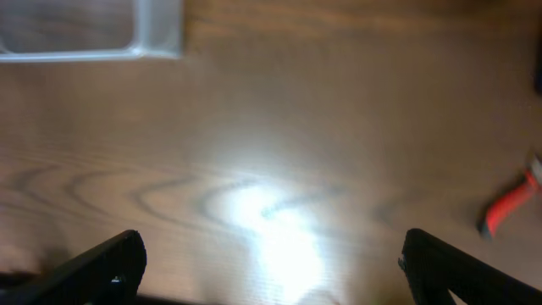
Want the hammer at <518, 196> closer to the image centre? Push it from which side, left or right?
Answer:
Right
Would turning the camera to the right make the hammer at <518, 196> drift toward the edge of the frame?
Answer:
No
